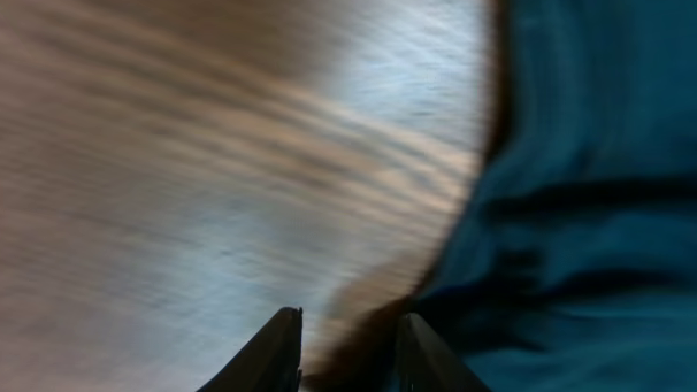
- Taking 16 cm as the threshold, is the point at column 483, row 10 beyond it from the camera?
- no
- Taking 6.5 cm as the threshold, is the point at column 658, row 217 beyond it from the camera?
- yes
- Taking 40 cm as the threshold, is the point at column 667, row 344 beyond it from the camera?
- no
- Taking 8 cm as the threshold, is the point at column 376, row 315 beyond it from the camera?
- yes
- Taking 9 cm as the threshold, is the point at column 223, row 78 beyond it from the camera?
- yes
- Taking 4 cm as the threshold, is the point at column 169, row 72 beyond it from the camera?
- yes
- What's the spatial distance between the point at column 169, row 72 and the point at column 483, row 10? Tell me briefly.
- The point at column 169, row 72 and the point at column 483, row 10 are 9.3 cm apart.
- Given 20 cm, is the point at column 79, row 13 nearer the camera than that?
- yes
